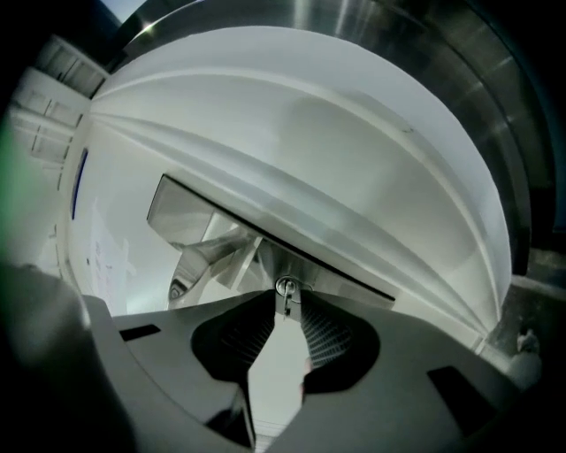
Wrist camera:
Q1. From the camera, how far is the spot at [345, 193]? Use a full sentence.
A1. The distance between the lens and the spot at [345, 193] is 0.091 metres.

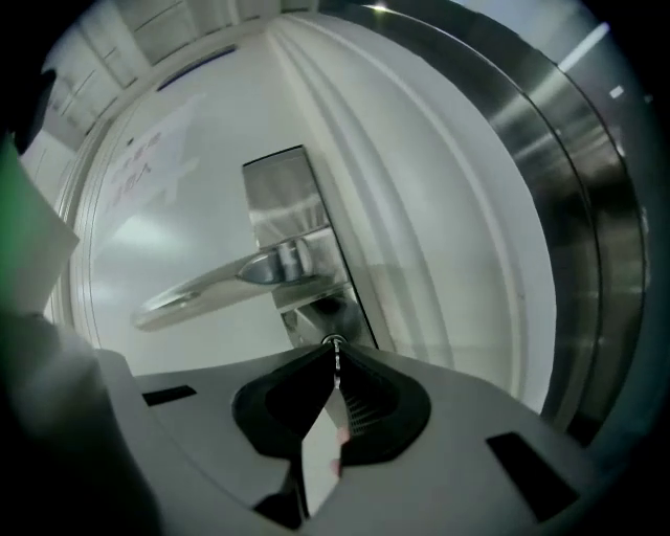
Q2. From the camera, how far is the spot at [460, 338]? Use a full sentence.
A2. The distance between the lens and the spot at [460, 338] is 0.103 metres.

